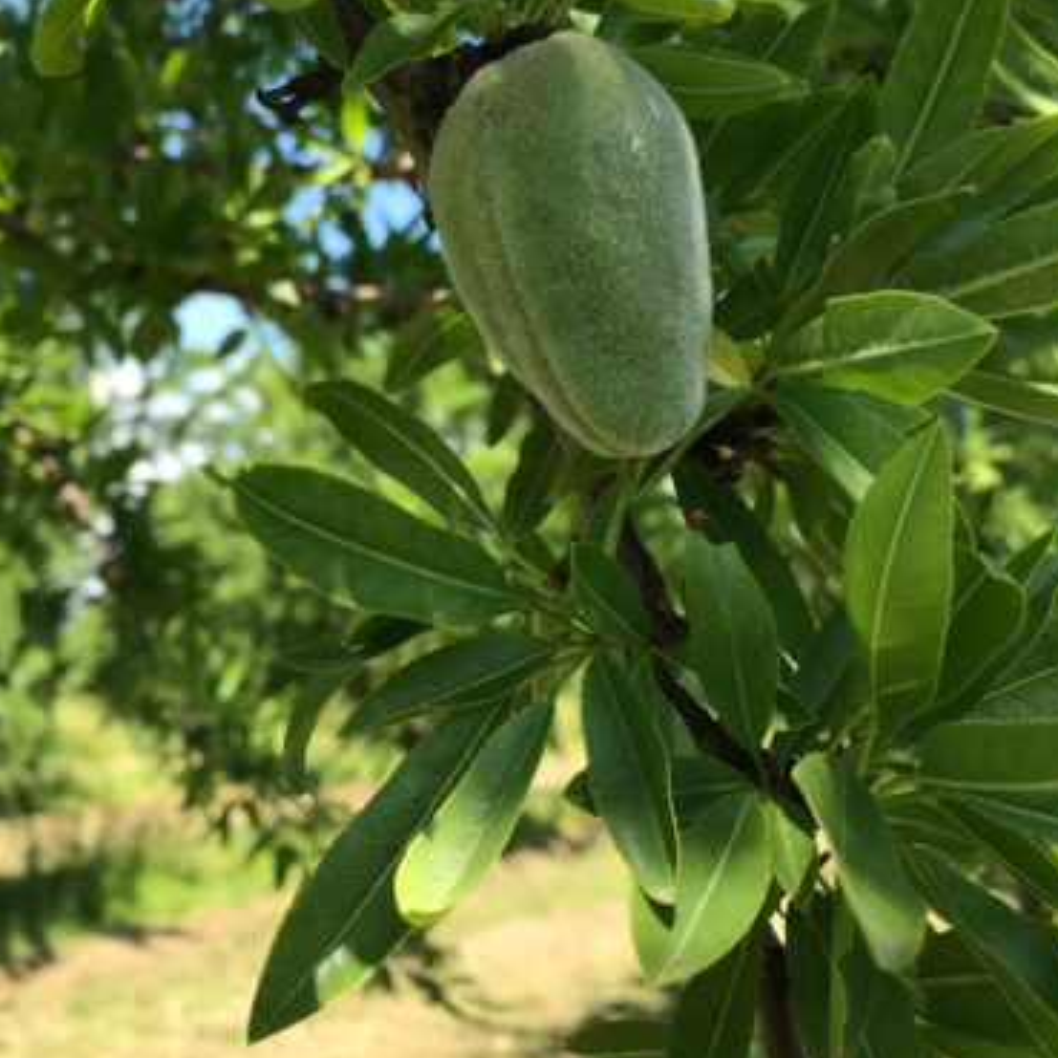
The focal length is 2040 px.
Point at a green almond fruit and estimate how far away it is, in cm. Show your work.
Location: (580, 239)
Edges: (526, 47), (643, 454)
Span in pixels = sqrt((643 - 526)^2 + (454 - 47)^2) = 423 px
True span: about 4.2 cm
Distance = focal length * true span / span in pixels = 2040 * 4.2 / 423 = 20.3 cm
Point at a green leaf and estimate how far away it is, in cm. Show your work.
Location: (359, 884)
Edges: (256, 1042), (480, 709)
Span in pixels = sqrt((480 - 256)^2 + (1042 - 709)^2) = 401 px
True span: about 4.0 cm
Distance = focal length * true span / span in pixels = 2040 * 4.0 / 401 = 20.3 cm
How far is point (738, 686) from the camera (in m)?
0.209
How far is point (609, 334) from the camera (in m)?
0.198
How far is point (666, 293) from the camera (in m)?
0.202
